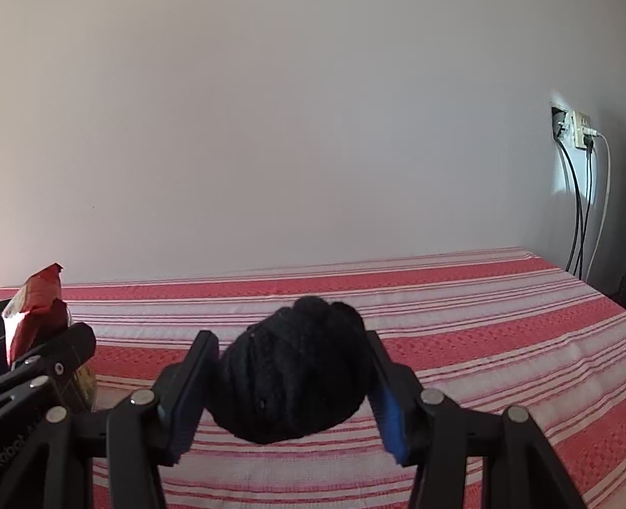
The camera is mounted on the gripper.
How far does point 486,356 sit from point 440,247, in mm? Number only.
292
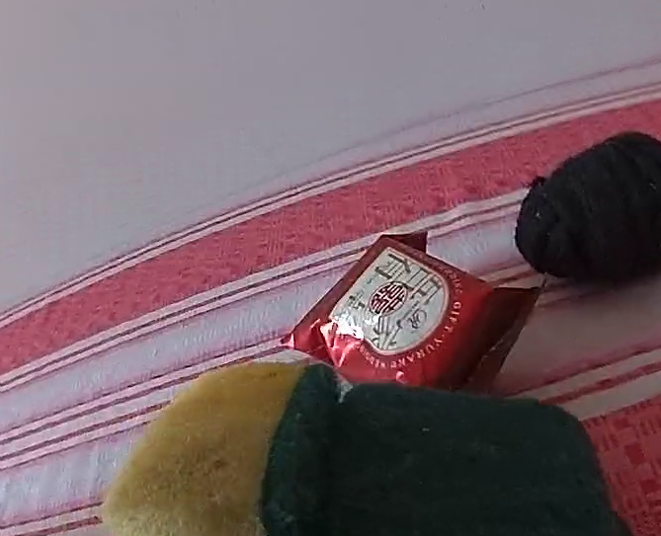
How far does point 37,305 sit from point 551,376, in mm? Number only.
274
